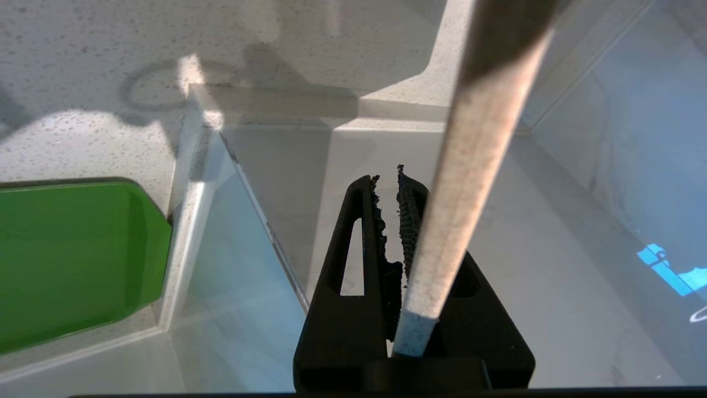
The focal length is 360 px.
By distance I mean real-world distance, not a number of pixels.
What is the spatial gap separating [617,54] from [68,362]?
3.211 feet

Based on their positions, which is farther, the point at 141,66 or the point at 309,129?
the point at 309,129

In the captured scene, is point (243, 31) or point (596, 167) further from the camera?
point (596, 167)

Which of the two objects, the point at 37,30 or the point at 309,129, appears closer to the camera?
the point at 37,30

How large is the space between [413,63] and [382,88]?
4.8 centimetres

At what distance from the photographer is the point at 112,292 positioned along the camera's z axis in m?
0.460

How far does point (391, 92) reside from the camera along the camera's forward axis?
0.447 metres

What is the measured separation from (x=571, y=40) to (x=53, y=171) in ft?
2.522

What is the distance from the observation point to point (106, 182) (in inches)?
13.24

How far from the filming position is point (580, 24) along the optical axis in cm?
60.6

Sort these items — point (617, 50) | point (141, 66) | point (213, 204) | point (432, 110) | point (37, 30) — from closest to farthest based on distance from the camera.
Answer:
point (37, 30) < point (141, 66) < point (213, 204) < point (432, 110) < point (617, 50)

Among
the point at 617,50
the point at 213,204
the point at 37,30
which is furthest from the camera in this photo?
the point at 617,50

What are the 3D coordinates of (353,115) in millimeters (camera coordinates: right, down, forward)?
(2, -95, 391)

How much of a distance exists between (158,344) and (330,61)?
0.474 meters

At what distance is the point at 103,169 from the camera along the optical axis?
0.332 metres

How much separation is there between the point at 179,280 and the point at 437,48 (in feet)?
1.469

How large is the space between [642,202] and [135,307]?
0.854 m

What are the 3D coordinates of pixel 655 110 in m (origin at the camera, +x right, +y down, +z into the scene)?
(0.521, -0.158, 0.598)

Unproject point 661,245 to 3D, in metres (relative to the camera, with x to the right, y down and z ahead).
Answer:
(0.543, 0.075, 0.612)

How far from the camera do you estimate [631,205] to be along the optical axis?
2.111 feet

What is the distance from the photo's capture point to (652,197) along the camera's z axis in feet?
2.032

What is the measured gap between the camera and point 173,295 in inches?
19.77

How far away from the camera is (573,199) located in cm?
59.4
